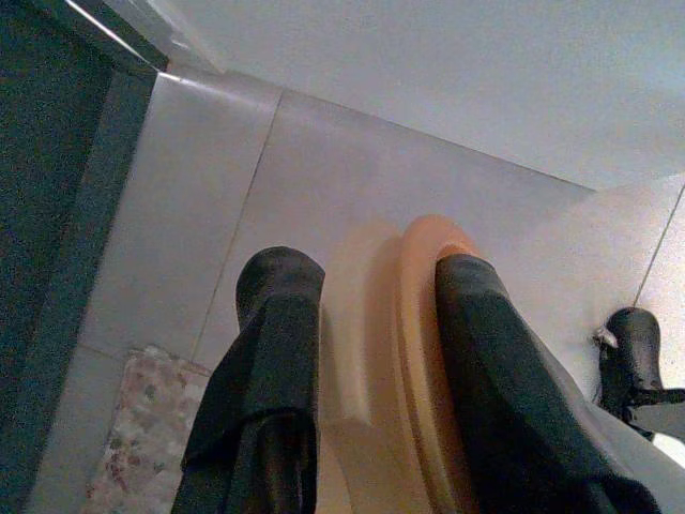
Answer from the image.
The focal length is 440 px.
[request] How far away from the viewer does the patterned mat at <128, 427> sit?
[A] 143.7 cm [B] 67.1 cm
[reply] [B]
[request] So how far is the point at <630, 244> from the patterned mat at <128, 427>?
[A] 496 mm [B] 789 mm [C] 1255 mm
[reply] [B]
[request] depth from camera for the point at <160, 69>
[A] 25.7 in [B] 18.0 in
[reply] [A]
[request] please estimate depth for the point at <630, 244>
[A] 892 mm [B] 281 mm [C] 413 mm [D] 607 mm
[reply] [D]
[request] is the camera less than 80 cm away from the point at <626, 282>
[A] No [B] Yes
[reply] [B]
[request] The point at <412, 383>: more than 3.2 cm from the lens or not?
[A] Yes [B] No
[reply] [A]
